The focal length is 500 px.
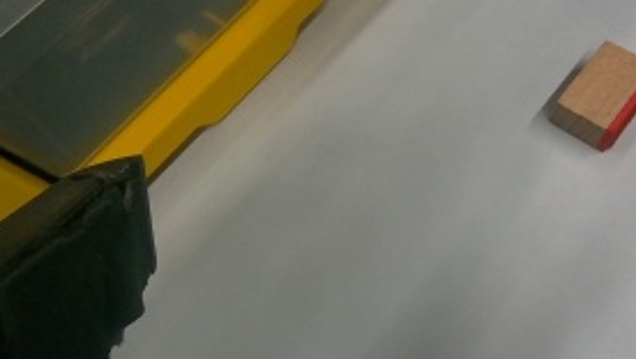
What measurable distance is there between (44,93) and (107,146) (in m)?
0.037

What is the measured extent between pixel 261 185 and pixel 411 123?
0.067 meters

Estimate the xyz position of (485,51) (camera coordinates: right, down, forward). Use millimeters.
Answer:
(73, -56, 212)

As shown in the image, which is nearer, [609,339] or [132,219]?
[132,219]

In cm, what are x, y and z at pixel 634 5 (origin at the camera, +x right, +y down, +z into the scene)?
(13.8, -7.6, 20.5)

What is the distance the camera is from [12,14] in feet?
0.439

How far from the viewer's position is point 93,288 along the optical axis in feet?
0.241

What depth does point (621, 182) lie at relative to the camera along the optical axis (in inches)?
6.99

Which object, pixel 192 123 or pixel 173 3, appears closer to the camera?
pixel 173 3

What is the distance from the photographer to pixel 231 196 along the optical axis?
21.0 cm

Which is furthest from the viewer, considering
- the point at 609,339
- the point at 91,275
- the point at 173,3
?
the point at 173,3

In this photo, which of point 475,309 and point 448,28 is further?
point 448,28

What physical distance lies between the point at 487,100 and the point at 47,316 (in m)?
0.179

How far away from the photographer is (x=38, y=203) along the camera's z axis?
76 mm

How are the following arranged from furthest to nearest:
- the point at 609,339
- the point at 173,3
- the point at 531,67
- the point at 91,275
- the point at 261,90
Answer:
the point at 261,90 > the point at 531,67 > the point at 173,3 > the point at 609,339 > the point at 91,275

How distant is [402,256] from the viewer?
18.5 cm

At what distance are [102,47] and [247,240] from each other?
0.286ft

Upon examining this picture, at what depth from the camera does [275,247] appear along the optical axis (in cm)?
19.7

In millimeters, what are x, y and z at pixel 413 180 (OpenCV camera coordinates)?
(38, 0, 195)

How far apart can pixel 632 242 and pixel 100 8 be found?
196mm

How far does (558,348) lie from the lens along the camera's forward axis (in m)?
0.162

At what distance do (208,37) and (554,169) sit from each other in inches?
5.76

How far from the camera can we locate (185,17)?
191 mm
